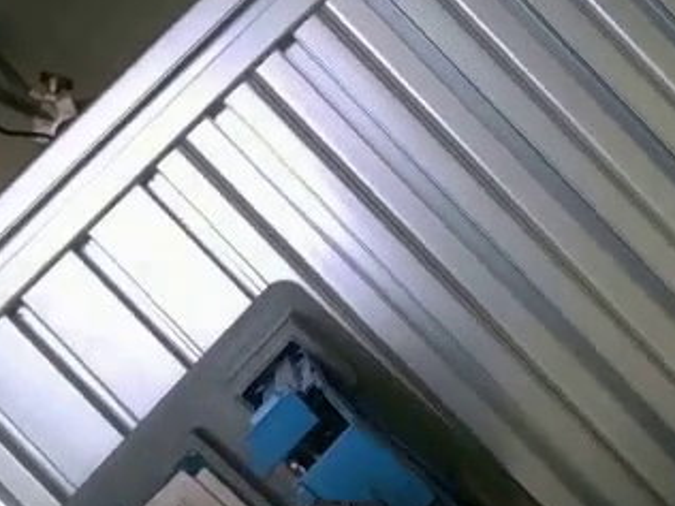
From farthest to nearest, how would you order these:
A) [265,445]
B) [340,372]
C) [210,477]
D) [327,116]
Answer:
[327,116], [210,477], [340,372], [265,445]

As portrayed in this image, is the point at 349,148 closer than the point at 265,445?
No

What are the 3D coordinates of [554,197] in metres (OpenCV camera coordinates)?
(0.090, -0.023, 0.356)

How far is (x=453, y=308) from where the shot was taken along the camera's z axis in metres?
0.35

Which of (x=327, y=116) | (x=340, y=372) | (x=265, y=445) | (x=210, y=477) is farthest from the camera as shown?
(x=327, y=116)

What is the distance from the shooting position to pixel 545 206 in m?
0.35

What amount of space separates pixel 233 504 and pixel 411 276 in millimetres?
117

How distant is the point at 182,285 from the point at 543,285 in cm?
15.0

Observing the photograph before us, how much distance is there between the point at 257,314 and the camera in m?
0.34

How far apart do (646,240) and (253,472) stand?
18.8 cm

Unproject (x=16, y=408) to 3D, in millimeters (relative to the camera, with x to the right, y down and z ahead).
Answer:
(-135, 66, 343)

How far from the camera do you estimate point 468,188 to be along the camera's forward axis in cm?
35.2

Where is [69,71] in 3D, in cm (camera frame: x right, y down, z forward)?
(-37.1, -25.1, 114.6)

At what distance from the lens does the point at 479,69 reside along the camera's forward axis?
0.35 m

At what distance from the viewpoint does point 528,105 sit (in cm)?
35.4

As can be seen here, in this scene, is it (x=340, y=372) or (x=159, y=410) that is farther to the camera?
(x=159, y=410)

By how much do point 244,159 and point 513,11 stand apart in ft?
0.42

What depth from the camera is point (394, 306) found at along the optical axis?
0.35 meters

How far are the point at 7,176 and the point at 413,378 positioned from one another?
3.124ft

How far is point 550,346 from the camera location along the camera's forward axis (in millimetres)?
353

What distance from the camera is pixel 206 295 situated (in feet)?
1.14

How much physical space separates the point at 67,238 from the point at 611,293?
0.23m

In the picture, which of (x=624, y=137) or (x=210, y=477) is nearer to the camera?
(x=210, y=477)
